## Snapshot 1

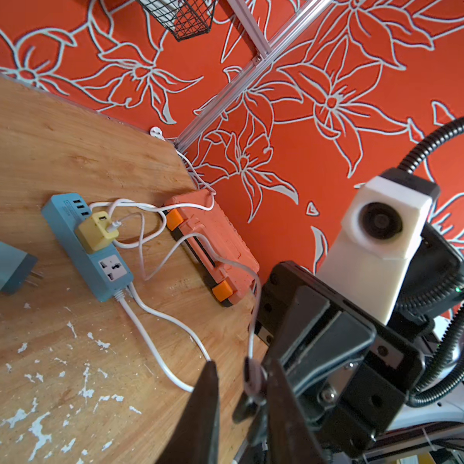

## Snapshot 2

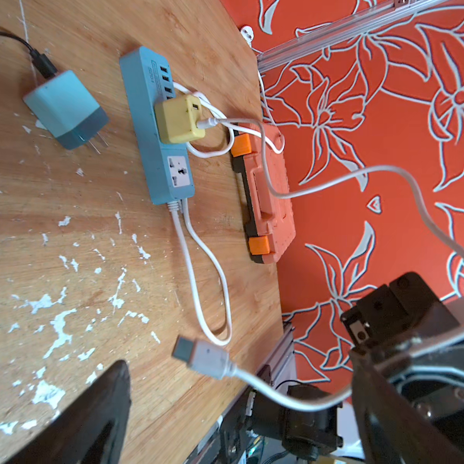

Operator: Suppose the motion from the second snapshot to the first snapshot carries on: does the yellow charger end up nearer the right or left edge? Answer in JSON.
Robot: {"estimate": "left"}
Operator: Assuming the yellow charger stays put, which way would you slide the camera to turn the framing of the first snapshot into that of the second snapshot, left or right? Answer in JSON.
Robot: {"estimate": "left"}
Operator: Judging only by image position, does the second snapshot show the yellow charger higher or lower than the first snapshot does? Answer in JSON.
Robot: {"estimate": "higher"}
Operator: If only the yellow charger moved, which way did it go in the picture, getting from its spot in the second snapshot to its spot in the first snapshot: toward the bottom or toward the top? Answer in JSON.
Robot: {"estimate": "toward the bottom"}
